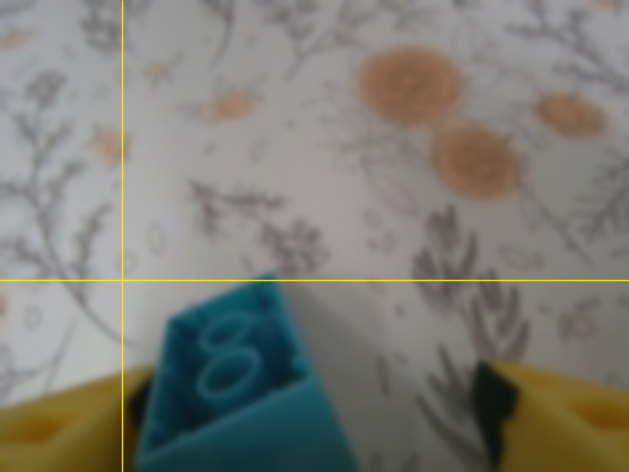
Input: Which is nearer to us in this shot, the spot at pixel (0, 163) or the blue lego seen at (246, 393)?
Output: the blue lego seen at (246, 393)
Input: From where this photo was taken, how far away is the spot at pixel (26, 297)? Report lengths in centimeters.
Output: roughly 11.6 cm
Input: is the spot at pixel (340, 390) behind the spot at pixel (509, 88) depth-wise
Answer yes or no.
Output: no
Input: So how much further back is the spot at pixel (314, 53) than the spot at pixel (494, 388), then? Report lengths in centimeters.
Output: roughly 7.5 cm
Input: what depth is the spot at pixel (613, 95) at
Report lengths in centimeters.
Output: roughly 13.3 cm
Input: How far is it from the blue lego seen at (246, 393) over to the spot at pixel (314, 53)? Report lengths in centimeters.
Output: roughly 13.3 cm
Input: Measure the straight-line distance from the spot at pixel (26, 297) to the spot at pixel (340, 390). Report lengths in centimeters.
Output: roughly 9.9 cm
